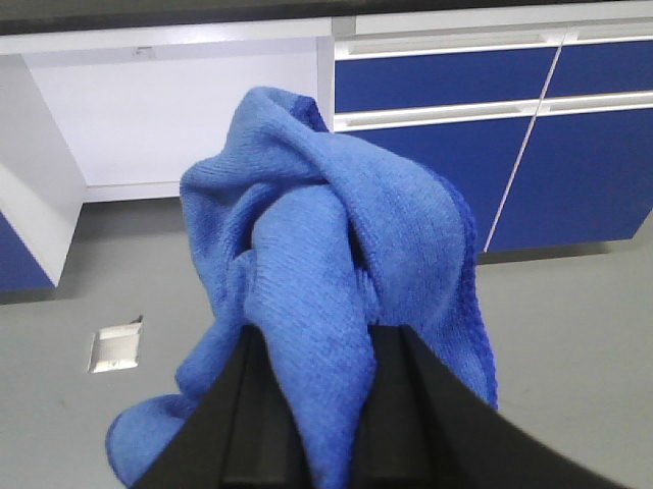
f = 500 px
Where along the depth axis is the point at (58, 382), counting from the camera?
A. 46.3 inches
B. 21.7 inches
A.
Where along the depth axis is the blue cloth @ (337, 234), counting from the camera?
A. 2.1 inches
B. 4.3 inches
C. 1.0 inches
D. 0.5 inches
B.
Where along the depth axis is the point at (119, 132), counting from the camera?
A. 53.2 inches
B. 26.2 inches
A.
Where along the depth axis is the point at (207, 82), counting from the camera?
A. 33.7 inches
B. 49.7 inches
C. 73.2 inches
B.
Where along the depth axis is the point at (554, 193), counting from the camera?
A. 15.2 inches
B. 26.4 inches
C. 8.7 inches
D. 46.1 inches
D.
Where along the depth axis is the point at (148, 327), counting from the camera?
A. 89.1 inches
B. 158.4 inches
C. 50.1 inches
C.
